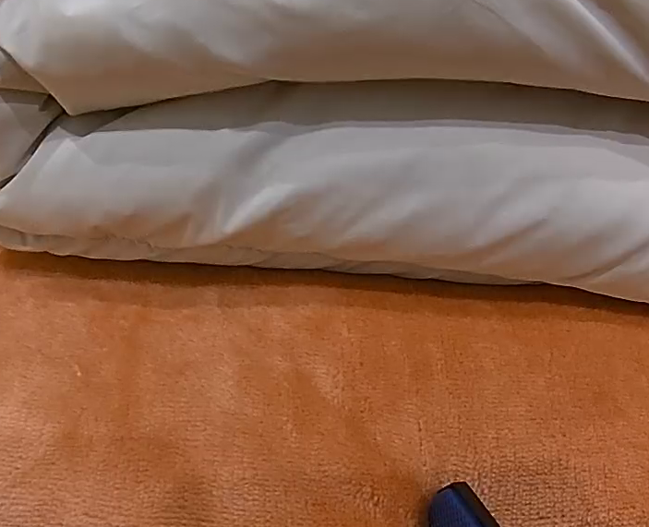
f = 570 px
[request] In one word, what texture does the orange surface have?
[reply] Fuzzy
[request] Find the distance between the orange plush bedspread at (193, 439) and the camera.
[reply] 109 millimeters.
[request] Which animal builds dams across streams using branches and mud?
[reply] The beaver
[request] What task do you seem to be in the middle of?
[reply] It looks like handling or folding bedding, though the photo alone doesn't make it certain.
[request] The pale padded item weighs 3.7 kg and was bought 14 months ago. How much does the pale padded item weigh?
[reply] 3.7 kg
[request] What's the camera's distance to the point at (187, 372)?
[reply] 121 millimeters.
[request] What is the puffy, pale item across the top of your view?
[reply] It looks like a folded duvet or quilt.
